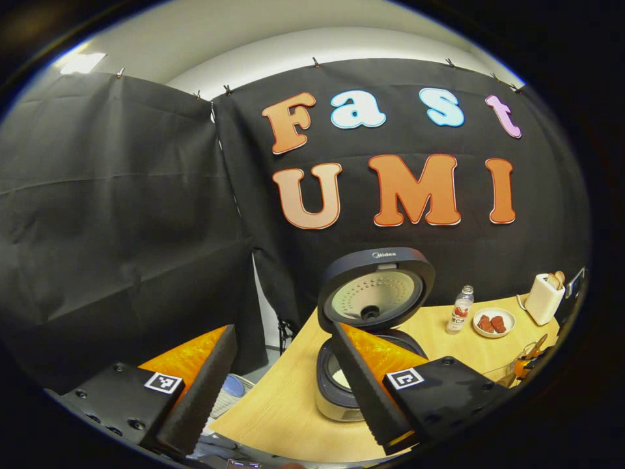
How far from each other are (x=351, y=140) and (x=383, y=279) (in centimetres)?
72.3

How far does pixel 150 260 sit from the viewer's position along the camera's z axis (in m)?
0.543

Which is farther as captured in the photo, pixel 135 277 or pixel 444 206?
pixel 444 206

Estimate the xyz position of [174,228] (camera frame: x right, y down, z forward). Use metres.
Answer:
(-0.526, -0.026, 0.671)

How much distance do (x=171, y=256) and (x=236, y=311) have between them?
1.774ft

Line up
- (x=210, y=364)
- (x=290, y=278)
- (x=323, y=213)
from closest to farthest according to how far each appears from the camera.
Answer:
(x=210, y=364) → (x=323, y=213) → (x=290, y=278)

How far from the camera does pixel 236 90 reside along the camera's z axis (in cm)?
92.8

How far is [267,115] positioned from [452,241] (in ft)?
3.651

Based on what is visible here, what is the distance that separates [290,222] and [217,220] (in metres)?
0.371

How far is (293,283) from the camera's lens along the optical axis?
1249 mm

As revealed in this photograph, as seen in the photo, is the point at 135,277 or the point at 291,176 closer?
the point at 135,277

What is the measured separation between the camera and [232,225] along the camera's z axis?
1049mm

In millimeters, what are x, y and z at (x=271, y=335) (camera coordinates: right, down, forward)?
(-267, 833, 1321)

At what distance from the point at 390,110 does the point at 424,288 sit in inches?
32.50

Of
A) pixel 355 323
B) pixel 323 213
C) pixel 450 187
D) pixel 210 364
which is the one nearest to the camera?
pixel 210 364

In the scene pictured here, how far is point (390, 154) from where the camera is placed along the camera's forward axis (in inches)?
30.62

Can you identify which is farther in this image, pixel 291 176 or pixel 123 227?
pixel 291 176

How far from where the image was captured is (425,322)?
2.203 feet

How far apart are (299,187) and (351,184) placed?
0.252 m

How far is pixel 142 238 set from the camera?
1.729ft

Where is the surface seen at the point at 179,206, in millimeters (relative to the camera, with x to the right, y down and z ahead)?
(-534, -135, 713)

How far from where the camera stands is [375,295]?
0.409 m

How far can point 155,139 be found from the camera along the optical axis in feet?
1.927
